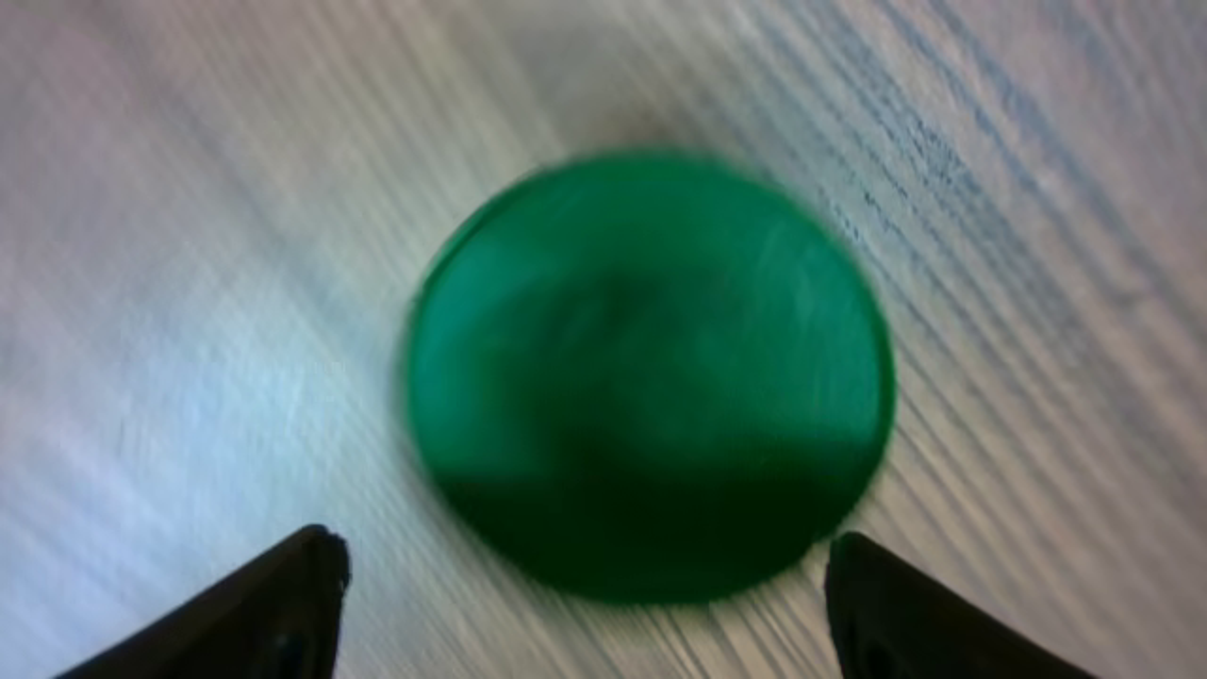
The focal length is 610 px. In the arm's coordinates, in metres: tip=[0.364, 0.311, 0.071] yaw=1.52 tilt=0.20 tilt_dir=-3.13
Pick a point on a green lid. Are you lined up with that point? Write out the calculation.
Green lid: pixel (651, 357)
Spot straight below the gripper: (596, 561)
Offset right in the picture ≈ 0.007 m
Offset up in the picture ≈ 0.034 m
Picture right, in the arm's axes = (cos(yaw), sin(yaw)) = (cos(1.52), sin(1.52)) = (0.051, 0.999)
Picture up, in the arm's axes = (-sin(yaw), cos(yaw)) = (-0.999, 0.051)
Move = offset right × picture right + offset up × picture up = 0.007 × (0.051, 0.999) + 0.034 × (-0.999, 0.051) = (-0.034, 0.009) m
Goal = tip + move = (0.364, 0.311) + (-0.034, 0.009) = (0.330, 0.320) m
Distance to move = √((-0.034)² + 0.009²) = 0.035 m
Lined up (within 0.02 m)? 0.035 ≥ 0.02, so no
